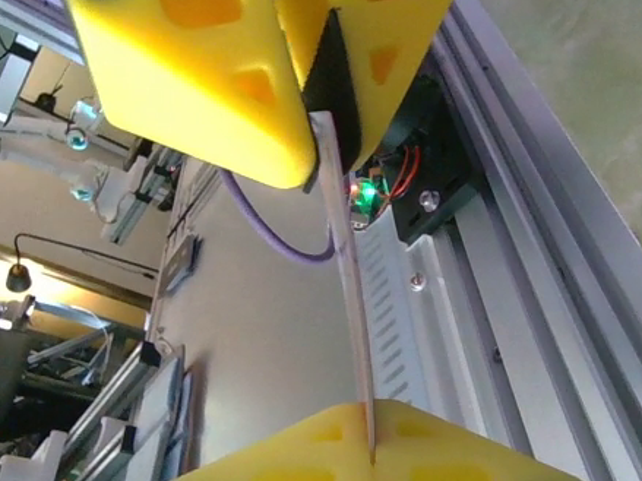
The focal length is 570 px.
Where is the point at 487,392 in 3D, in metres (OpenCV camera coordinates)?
(0.079, 0.072, 0.269)

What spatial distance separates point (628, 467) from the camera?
200 mm

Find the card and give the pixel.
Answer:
(350, 279)

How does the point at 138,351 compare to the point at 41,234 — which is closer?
the point at 138,351

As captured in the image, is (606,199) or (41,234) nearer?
(606,199)

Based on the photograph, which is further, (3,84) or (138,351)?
(3,84)

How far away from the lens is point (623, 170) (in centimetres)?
24.6

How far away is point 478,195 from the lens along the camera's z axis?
1.069ft

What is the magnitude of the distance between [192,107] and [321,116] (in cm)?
1.8

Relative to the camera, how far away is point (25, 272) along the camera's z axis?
3187 millimetres

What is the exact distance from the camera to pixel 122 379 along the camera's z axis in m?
0.734

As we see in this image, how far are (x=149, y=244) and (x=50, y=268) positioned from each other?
556 mm

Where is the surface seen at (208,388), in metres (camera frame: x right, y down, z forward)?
(-0.107, 0.141, 0.565)

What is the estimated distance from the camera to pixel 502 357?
0.882 ft

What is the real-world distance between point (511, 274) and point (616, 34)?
0.449 feet

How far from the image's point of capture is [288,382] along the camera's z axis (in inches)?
17.16

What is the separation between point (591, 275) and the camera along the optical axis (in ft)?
0.806

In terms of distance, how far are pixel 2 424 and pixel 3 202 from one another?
1.152 meters
